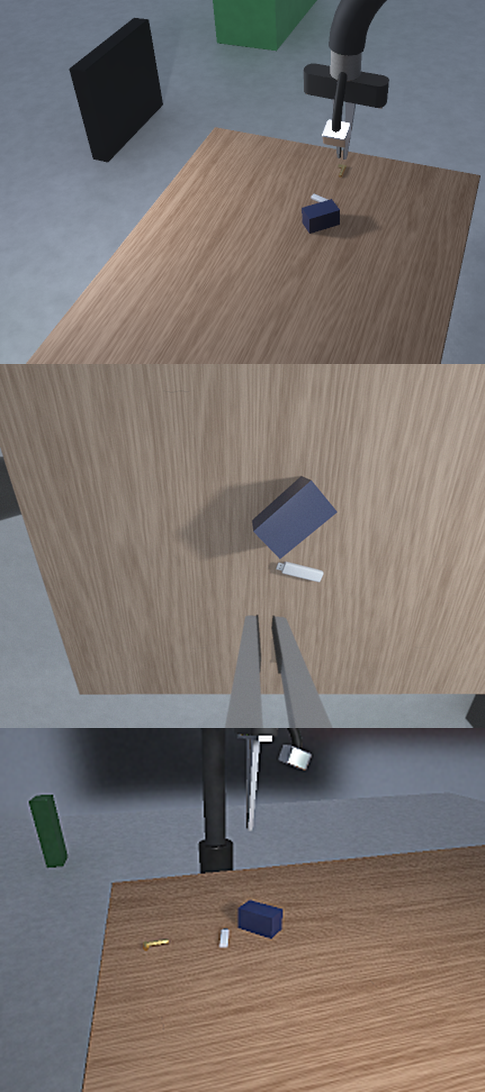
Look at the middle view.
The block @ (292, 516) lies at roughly 210 mm from the camera.
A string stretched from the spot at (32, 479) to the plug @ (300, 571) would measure 273 mm.
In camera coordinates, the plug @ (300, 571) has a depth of 261 mm.
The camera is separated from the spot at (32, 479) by 236 mm.
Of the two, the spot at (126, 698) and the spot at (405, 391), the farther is the spot at (126, 698).
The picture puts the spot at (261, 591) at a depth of 278 mm.
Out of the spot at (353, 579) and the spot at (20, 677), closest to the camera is the spot at (353, 579).
